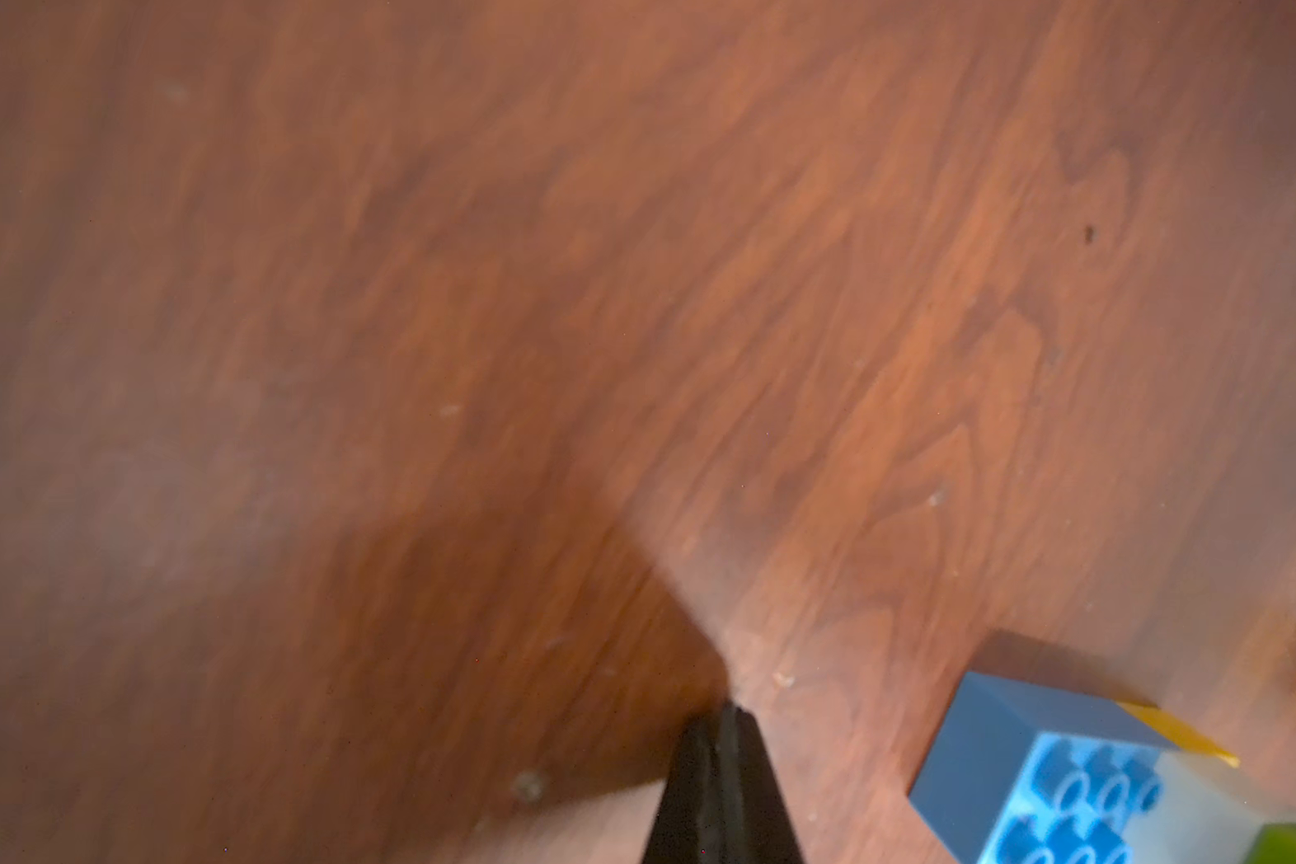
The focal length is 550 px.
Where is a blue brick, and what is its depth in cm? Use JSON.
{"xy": [1040, 770], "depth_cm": 10.7}
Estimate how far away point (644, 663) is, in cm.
8.4
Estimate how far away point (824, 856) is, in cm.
11.4
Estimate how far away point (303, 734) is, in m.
0.07
